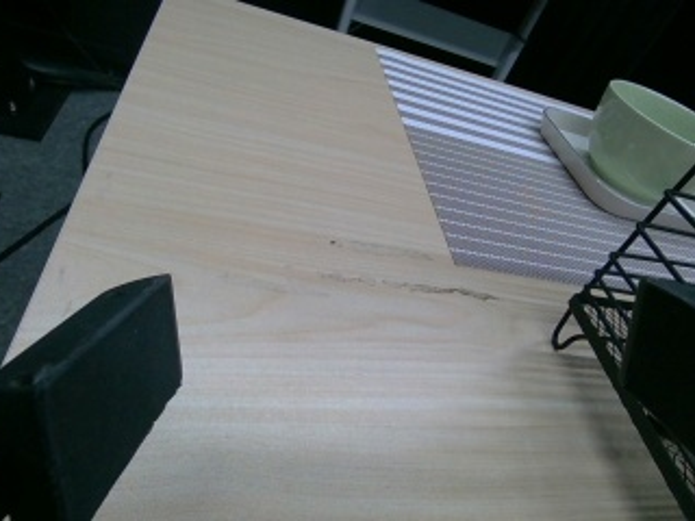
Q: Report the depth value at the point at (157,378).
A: ~81 millimeters
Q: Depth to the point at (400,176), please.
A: ~309 millimeters
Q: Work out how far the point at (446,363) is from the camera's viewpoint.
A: ~210 millimeters
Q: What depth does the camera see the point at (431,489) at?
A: ~166 millimeters
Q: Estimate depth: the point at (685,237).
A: ~384 millimeters
